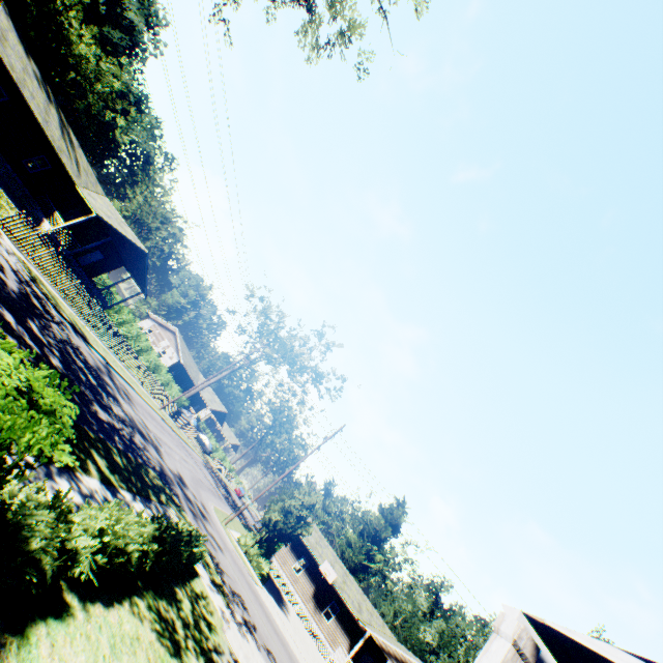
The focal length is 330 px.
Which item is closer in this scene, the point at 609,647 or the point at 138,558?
the point at 609,647

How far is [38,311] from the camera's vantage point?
511 inches

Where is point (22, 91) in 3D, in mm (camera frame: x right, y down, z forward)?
(-21236, -16470, 22766)

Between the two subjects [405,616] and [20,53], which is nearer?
[20,53]

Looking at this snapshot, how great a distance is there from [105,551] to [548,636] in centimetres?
636

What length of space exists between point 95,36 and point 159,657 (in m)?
87.6

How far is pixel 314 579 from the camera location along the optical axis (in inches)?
1364

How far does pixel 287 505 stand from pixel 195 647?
19032 mm

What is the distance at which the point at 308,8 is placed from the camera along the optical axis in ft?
54.4

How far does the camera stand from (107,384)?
16.5m

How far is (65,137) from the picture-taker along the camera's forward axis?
2884 centimetres

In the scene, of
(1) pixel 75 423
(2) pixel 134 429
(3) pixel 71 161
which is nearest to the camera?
(1) pixel 75 423

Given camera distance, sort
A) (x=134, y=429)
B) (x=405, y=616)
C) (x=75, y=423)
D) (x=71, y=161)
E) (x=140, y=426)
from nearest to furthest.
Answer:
1. (x=75, y=423)
2. (x=134, y=429)
3. (x=140, y=426)
4. (x=71, y=161)
5. (x=405, y=616)

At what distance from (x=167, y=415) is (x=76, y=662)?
32023mm

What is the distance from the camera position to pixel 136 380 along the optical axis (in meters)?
27.3

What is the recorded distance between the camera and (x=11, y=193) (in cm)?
2717

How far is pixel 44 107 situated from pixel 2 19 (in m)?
5.01

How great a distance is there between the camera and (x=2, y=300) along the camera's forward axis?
9.96 meters

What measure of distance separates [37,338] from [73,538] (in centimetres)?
913

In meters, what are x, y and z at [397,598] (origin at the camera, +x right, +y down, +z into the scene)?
(14.75, 59.80, 74.31)

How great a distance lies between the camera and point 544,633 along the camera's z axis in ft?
11.1

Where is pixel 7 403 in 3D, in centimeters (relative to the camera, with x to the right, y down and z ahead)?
(-252, 56, 258)

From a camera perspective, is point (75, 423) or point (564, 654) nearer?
point (564, 654)
